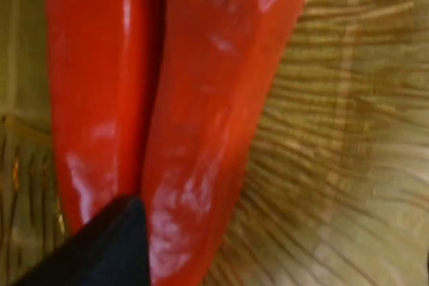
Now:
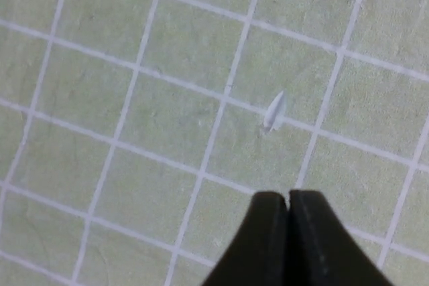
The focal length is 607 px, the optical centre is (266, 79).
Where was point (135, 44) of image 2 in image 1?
out of view
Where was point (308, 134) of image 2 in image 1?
out of view
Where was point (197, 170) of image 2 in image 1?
out of view
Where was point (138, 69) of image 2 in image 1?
out of view
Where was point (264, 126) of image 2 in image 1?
out of view
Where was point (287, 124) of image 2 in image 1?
out of view
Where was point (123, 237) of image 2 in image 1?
out of view
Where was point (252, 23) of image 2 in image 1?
out of view
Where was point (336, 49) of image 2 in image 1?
out of view
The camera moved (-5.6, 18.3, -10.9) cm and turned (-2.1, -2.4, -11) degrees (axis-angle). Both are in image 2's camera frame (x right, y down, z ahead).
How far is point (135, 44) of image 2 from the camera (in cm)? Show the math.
In image 1: out of view, so can't triangulate
Estimated depth ≈ 31.2 cm
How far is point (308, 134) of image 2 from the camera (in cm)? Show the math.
In image 1: out of view, so can't triangulate
Estimated depth ≈ 29.9 cm
